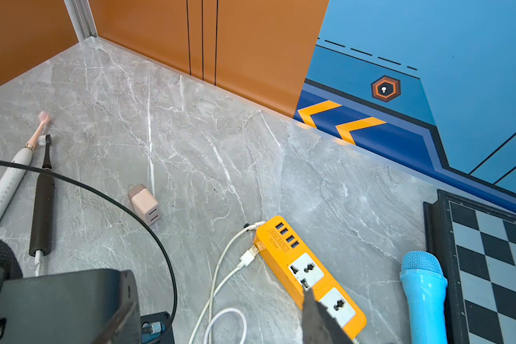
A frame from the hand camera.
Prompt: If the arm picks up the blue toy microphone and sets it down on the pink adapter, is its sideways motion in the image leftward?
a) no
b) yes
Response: b

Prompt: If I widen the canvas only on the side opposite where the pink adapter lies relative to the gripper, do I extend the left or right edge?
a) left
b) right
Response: b

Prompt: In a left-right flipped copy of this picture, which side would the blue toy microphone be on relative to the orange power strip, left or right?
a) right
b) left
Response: b

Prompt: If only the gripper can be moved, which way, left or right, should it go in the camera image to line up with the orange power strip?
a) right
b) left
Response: a

